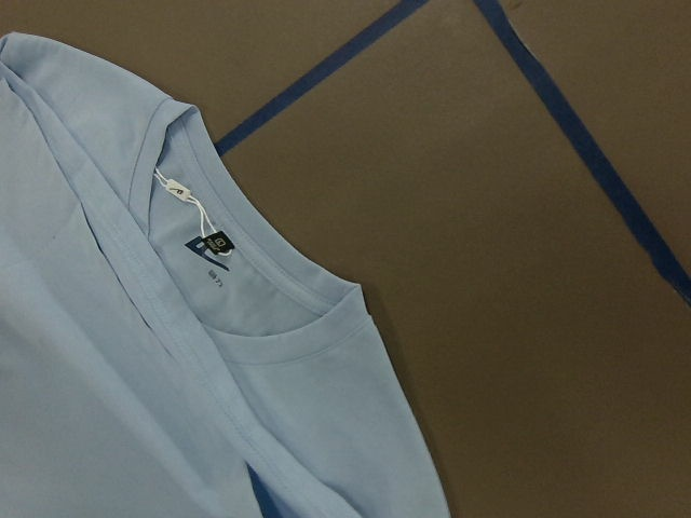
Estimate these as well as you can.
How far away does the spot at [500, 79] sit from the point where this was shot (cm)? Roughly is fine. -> 27
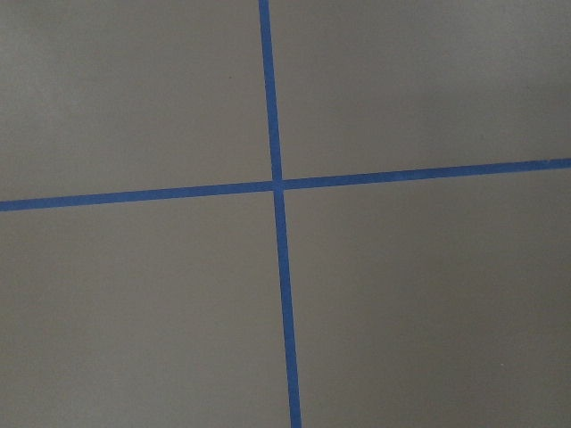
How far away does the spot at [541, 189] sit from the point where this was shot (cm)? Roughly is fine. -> 41
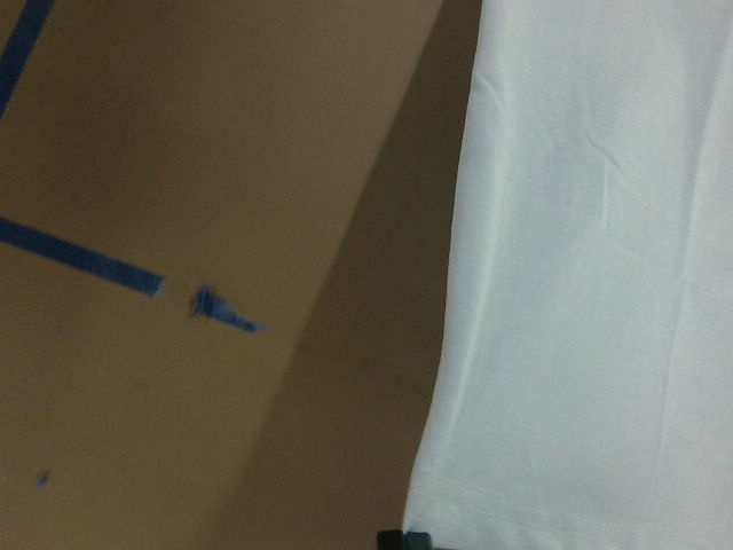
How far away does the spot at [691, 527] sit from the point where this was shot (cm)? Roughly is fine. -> 31
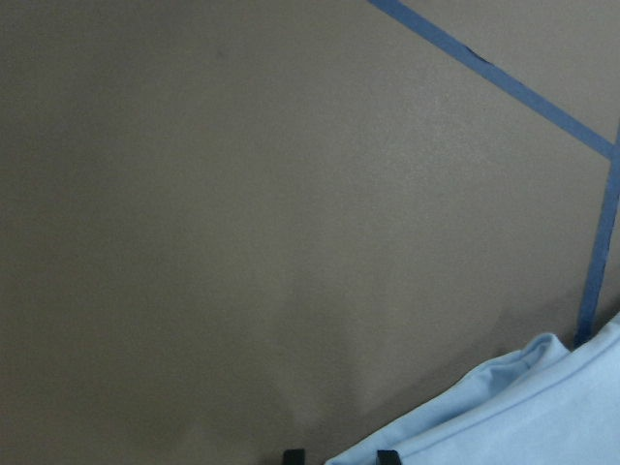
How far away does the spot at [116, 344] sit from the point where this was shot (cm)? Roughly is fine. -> 15
